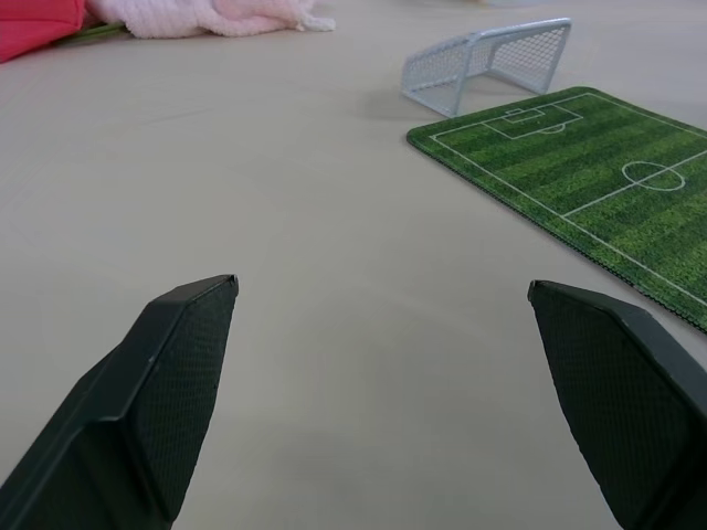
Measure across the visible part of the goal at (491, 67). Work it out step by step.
Actual size ≈ 12.9 cm
Edge pixels: (402, 90), (563, 49)
Apparent size = √((563 - 402)² + (90 - 49)²) = 166 px
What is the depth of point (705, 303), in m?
0.177
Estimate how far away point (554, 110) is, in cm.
32.8
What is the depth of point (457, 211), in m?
0.231
